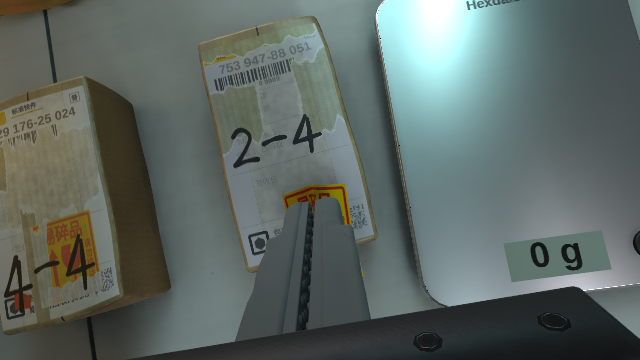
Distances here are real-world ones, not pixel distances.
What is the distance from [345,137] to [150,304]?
7.28 inches

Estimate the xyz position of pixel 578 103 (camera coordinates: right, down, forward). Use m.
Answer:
(0.169, -0.050, 0.250)

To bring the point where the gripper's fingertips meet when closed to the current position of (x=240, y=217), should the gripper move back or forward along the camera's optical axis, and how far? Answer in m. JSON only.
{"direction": "forward", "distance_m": 0.034}

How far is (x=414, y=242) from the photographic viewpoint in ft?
0.81

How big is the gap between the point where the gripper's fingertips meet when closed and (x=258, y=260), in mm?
51

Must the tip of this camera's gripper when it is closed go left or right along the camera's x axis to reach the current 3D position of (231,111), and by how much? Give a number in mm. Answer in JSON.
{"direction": "left", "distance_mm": 52}

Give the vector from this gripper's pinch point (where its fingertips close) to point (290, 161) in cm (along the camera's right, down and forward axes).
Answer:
(-1.6, -3.1, 3.7)

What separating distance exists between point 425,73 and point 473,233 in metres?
0.11

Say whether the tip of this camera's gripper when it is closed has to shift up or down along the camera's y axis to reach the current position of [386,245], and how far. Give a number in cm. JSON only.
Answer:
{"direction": "down", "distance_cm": 2.5}

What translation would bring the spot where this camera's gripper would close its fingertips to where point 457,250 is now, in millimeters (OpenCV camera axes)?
(89, 24, 58)

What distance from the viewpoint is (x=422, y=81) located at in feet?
0.86

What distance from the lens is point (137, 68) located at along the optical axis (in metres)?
0.30

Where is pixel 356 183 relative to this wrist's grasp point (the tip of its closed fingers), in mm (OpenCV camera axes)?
(22, -19, 31)

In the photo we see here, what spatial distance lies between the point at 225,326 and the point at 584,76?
0.30 metres

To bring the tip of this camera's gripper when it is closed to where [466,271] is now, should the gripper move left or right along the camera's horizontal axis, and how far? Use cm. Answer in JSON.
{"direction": "right", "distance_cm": 9.4}

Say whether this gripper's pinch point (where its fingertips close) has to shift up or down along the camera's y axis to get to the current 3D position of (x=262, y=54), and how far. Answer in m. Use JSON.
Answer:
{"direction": "up", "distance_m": 0.097}

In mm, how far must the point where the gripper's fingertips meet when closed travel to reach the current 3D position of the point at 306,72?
96

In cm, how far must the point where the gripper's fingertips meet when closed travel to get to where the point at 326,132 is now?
6.1

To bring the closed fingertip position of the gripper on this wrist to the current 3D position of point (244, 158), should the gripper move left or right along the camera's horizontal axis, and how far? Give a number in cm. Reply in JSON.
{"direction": "left", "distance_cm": 4.3}

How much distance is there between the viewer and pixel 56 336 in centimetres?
27.6
